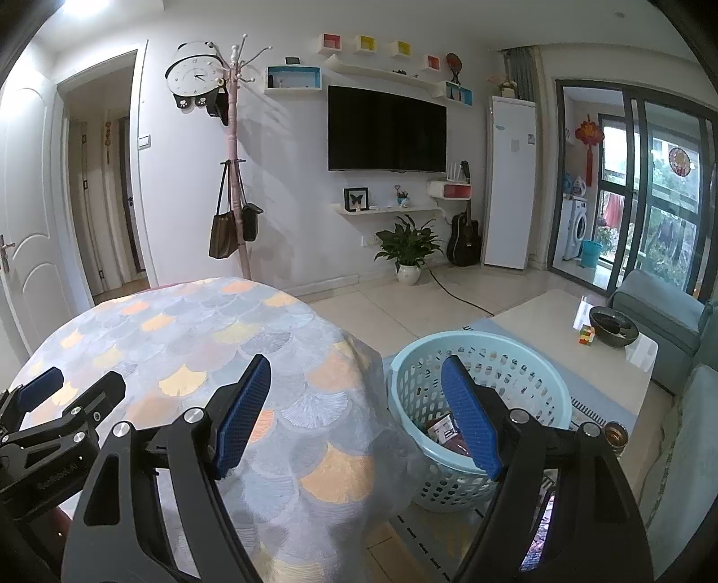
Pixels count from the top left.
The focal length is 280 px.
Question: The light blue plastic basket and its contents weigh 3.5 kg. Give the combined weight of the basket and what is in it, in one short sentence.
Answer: The basket and its contents weigh 3.5 kg.

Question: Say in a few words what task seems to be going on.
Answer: Possibly household tidying, but it's unclear.

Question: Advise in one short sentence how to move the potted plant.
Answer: Hold it by the pot and keep it upright so the leaves and soil aren't disturbed.

Question: What distance is the low coffee table seen at x=565, y=328 from the camera at? [mm] Just the number.
Answer: 860

Question: which is nearer, the point at x=543, y=295 or the round table seen at x=188, y=341
Answer: round table seen at x=188, y=341

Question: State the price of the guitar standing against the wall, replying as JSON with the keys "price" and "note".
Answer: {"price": null, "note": "The price can't be told from the photo."}

Question: What's the distance between the low coffee table seen at x=565, y=328 and the light blue perforated basket seen at x=514, y=380? [mm] Just the number.
Answer: 718

Question: please estimate depth for the potted plant seen at x=405, y=251
[mm] Just the number.
Answer: 2002

